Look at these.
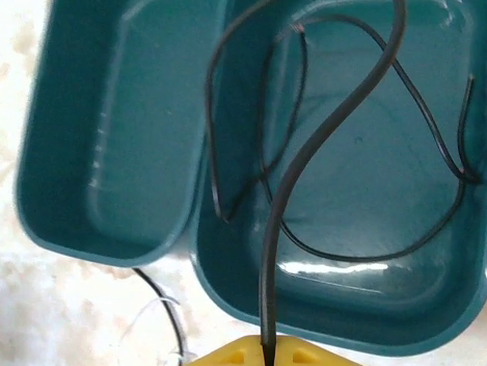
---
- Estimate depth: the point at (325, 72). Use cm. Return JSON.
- {"value_cm": 30}
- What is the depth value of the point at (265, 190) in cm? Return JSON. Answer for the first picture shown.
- {"value_cm": 30}
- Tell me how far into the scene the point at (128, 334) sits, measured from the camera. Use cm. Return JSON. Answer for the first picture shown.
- {"value_cm": 33}
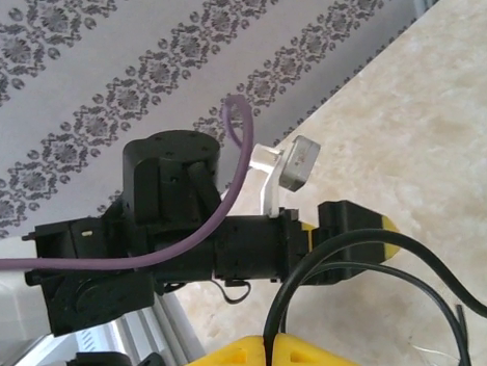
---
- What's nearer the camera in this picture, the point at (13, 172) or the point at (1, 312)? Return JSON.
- {"value": "point at (1, 312)"}
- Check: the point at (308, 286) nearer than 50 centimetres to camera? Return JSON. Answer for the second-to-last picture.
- {"value": true}
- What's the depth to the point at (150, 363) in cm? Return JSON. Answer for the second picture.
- {"value_cm": 53}
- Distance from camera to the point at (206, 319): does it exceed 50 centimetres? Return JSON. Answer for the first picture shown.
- {"value": false}
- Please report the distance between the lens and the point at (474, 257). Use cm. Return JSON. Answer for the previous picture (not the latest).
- {"value_cm": 20}
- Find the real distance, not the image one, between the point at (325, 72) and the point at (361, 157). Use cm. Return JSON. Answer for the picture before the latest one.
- {"value_cm": 7}
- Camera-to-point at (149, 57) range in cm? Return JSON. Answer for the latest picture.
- {"value_cm": 59}
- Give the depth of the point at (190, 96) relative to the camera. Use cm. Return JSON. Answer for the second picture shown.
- {"value_cm": 65}
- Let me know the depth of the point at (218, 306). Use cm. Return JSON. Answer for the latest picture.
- {"value_cm": 54}
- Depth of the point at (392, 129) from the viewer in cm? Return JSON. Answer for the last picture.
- {"value_cm": 59}
